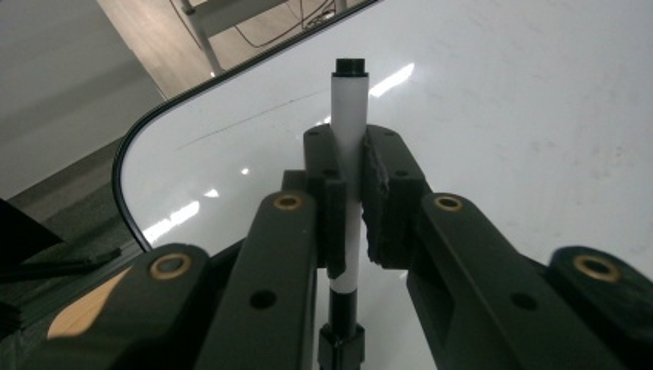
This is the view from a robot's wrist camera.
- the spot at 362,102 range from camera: 4.0 in
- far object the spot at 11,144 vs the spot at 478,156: the spot at 11,144
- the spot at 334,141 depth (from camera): 4.1 in
